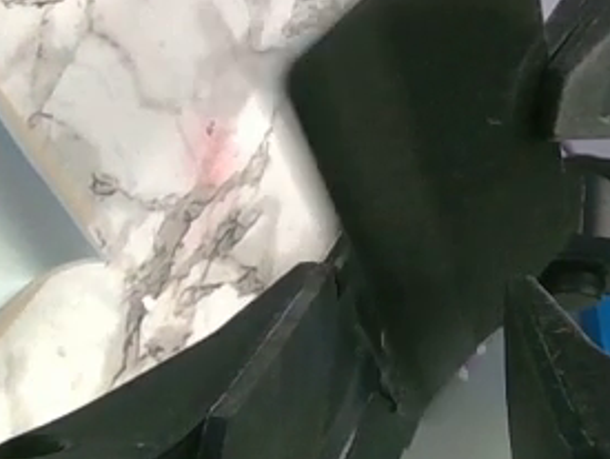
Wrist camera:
Question: What distance is pixel (103,171) from the camera at (centimeters)?
Answer: 33.9 cm, roughly.

Question: Estimate, in the real 3D scene, the distance from pixel (103,171) to pixel (256,191). Answer in centimeters.
Answer: Approximately 9.9 cm.

Question: Does pixel (256,191) or pixel (58,324) sit farther from the camera?
Answer: Pixel (256,191) lies farther out.

